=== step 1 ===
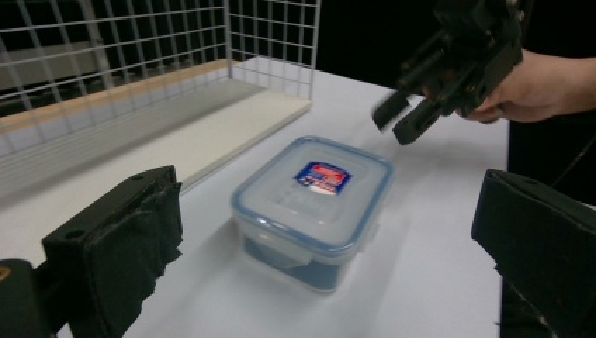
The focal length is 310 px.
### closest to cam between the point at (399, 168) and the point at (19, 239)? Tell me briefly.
The closer one is the point at (19, 239).

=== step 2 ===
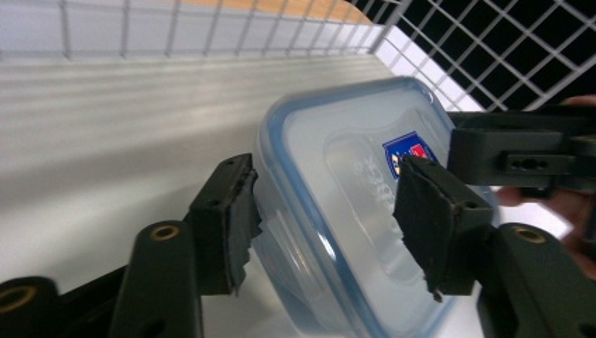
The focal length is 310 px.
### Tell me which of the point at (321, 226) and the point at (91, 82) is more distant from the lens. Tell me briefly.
Looks like the point at (91, 82).

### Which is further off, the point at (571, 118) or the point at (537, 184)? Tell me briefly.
The point at (571, 118) is the farther one.

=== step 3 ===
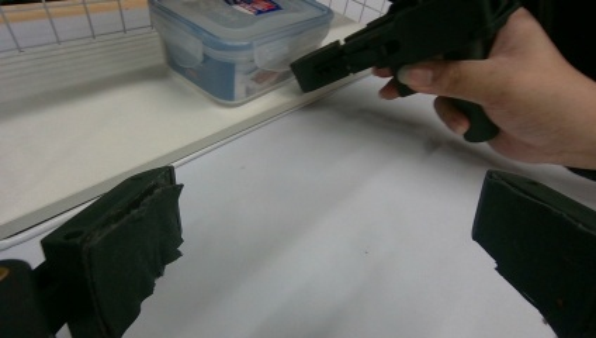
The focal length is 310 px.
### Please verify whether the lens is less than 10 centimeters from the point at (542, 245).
Yes

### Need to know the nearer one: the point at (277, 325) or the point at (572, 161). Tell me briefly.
It's the point at (277, 325).

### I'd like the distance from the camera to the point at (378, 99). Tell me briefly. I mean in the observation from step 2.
Maybe 12.3 centimeters.

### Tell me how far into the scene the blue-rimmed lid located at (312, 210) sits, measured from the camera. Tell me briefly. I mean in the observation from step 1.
That's 20.2 centimeters.

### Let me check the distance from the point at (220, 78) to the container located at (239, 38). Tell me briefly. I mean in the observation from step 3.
~3.0 centimeters

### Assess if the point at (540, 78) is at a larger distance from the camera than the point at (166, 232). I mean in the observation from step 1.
Yes

